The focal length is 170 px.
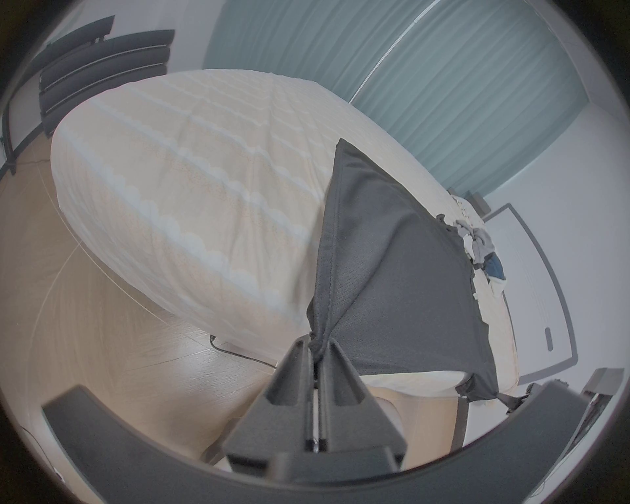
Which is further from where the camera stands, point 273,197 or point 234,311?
point 273,197

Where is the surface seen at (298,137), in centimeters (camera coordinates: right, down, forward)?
(-2.9, -21.7, 28.4)

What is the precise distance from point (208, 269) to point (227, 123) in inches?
9.16

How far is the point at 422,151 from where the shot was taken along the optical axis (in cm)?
128.8

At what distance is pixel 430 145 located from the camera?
1223 millimetres

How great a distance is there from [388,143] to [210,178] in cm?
93.1

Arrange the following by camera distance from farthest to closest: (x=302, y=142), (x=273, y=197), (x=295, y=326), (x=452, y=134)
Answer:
(x=452, y=134) > (x=302, y=142) > (x=273, y=197) > (x=295, y=326)

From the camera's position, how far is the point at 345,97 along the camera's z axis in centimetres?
114.6

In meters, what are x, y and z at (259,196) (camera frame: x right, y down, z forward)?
(-0.059, -0.060, 0.173)

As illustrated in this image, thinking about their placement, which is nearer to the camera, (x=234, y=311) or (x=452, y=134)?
(x=234, y=311)

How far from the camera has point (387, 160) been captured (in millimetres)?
528

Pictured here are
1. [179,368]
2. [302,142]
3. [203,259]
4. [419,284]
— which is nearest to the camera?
[203,259]

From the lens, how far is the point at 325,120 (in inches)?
16.77

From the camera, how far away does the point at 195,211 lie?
13.1cm

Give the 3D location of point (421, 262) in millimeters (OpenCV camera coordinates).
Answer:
(188, 19, 269)

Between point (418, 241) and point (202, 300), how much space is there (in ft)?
1.158

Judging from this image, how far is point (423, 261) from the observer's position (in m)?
0.276

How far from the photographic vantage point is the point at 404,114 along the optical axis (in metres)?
1.111

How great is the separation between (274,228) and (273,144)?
0.527 ft

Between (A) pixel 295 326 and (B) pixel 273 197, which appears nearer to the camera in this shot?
(A) pixel 295 326

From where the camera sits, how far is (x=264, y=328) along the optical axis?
151mm

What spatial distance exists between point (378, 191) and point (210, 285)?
302 mm

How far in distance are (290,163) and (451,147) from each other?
1.811m
